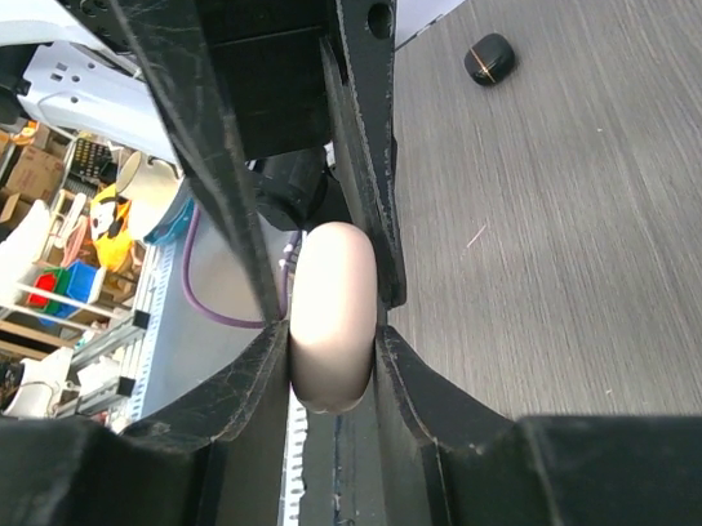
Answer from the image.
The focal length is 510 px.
> distance from the surface at (532, 231) to the small black case at pixel (489, 58)? Roughly is fine.
approx 0.19 m
> The small black case at pixel (489, 58) is how far from the camera? Roughly is fine.
Depth: 0.48 m.
> Need depth of the surface at (112, 236) from the camera. Roughly is fine.
That's 2.67 m.
> Tell me how far into the scene the surface at (155, 396) sits, measured from the camera. Roughly is fine.
0.72 m or so.
> Estimate the true distance between the surface at (536, 222) and the surface at (412, 473). Roughly is fine.
Just about 0.37 m.
> Compare the depth of the surface at (532, 231) and the surface at (507, 27); which is closer to the camera?
The surface at (532, 231) is closest.
> What is the Euclidean distance between the surface at (507, 27) and the surface at (112, 236)? Roughly is fine.
I'd say 2.59 m.
